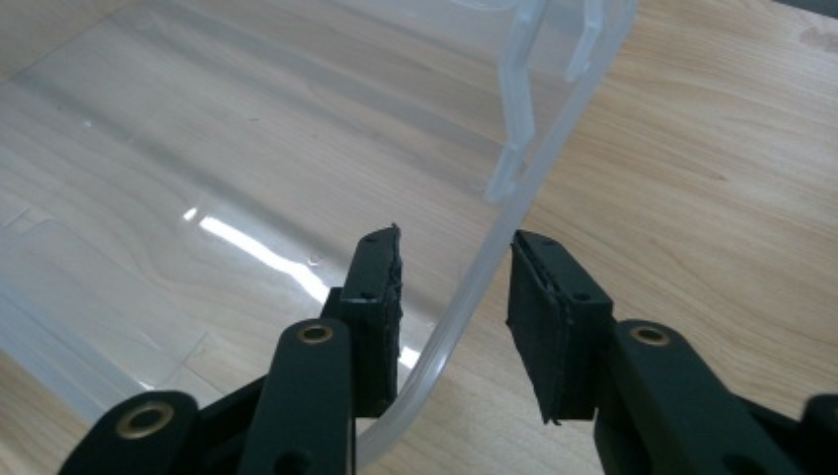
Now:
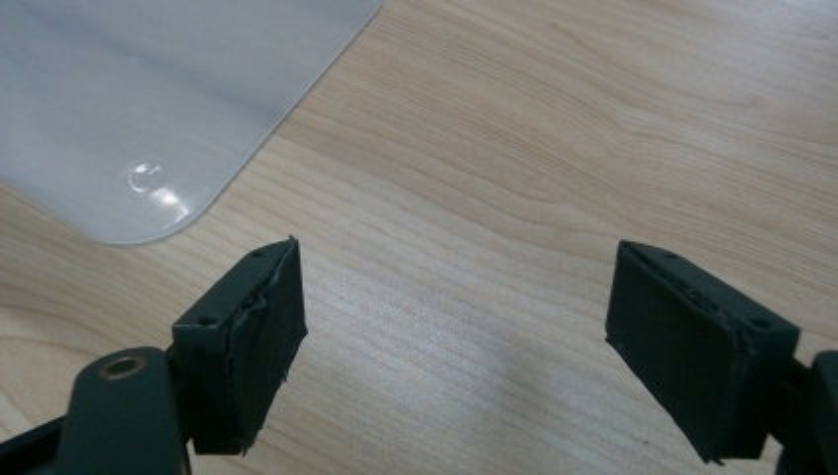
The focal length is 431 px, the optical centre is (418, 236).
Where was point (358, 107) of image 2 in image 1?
[468, 345]
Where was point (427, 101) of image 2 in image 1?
hidden
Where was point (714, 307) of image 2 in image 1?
on the gripper
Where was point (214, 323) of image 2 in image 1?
on the gripper
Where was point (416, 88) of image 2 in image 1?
hidden
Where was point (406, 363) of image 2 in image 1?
out of view
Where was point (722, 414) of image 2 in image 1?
on the gripper
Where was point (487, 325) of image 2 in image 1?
out of view
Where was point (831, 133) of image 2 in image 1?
out of view
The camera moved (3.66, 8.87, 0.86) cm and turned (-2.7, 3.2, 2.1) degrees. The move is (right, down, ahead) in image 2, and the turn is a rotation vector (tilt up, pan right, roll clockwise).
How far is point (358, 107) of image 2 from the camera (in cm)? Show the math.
Match in image 1: (468, 345)
Lens distortion: small
With the camera's turn undone = (468, 345) rotated by (2.7, -3.2, -2.1) degrees = (447, 322)
Shift in y = 322 - 107 = 215 px
Pixels from centre = 322 - 236 = 86 px
Depth = (focal length * move down - pixels from centre * move ahead) / shift = (431 * 8.87 - 86 * 0.86) / 215 = (3822.97 - 73.96) / 215 = 3749.01 / 215 = 17.4 cm
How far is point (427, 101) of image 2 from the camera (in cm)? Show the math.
Match in image 1: hidden, so can't triangulate
Depth ≈ 17.8 cm
